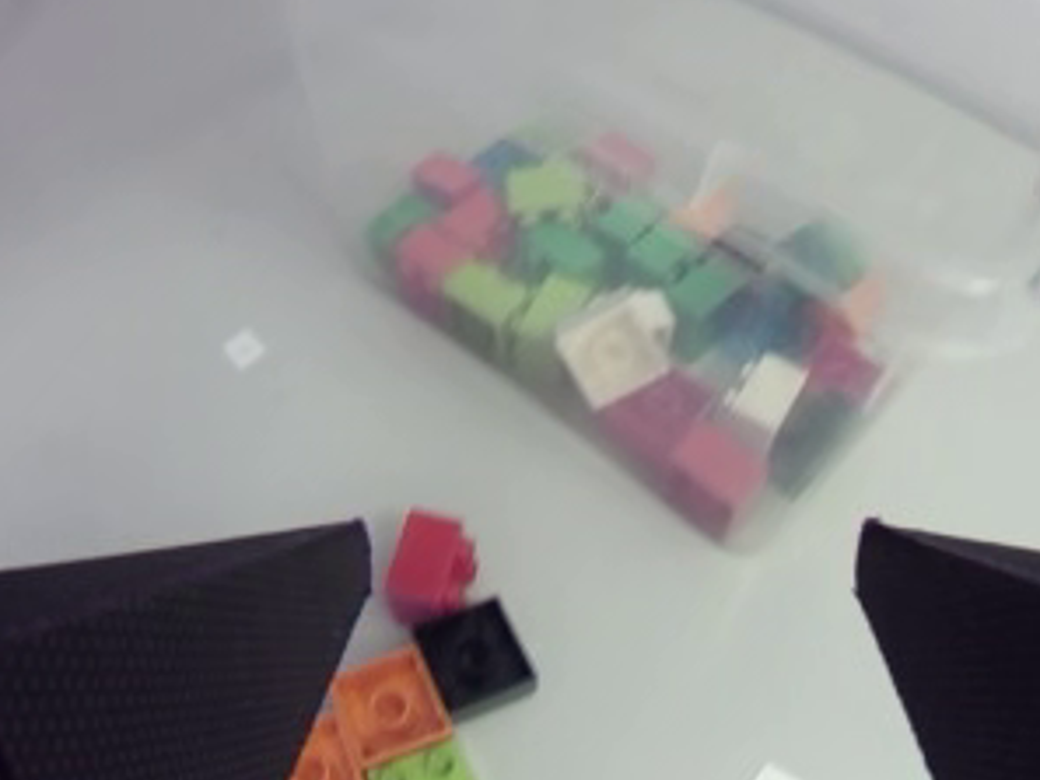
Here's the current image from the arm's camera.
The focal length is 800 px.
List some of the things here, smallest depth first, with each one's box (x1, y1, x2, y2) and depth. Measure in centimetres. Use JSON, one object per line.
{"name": "green toy block", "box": [781, 220, 865, 290], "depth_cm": 15.0}
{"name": "green toy block", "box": [665, 252, 749, 360], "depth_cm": 19.7}
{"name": "green toy block", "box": [623, 224, 700, 287], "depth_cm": 20.5}
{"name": "green toy block", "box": [588, 196, 662, 252], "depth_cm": 20.7}
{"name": "green toy block", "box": [504, 157, 592, 224], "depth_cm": 21.5}
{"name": "red toy block", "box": [329, 647, 452, 770], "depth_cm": 22.6}
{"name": "green toy block", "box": [518, 220, 606, 283], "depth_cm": 23.7}
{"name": "red toy block", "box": [385, 511, 476, 626], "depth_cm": 24.4}
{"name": "red toy block", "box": [413, 154, 487, 206], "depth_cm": 25.3}
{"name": "red toy block", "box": [669, 423, 767, 539], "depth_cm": 26.2}
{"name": "red toy block", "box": [599, 371, 714, 476], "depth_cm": 26.3}
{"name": "green toy block", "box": [368, 192, 438, 262], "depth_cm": 29.2}
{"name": "green toy block", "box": [441, 259, 529, 357], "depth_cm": 29.4}

